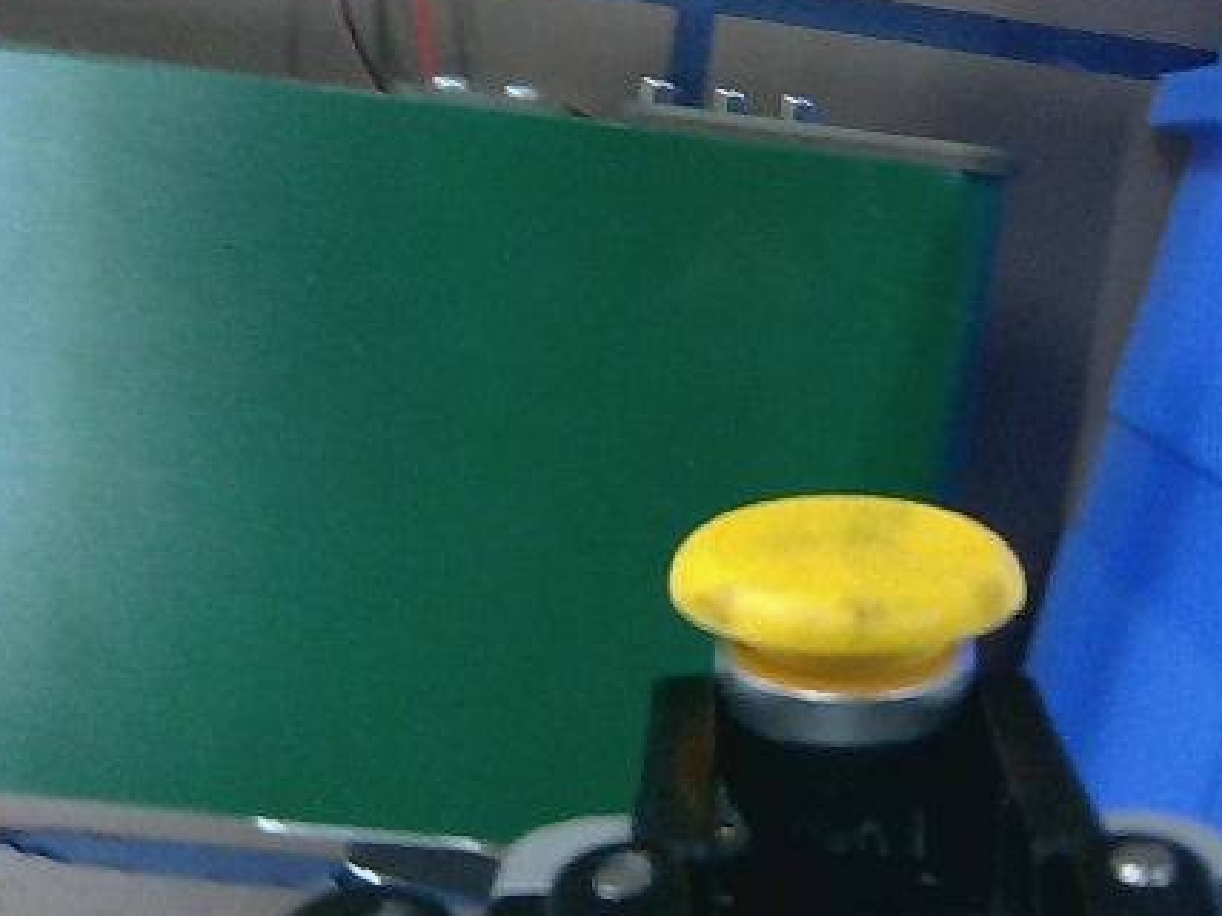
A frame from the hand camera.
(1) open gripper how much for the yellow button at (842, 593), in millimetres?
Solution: 40 mm
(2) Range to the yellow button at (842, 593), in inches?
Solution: 6 in
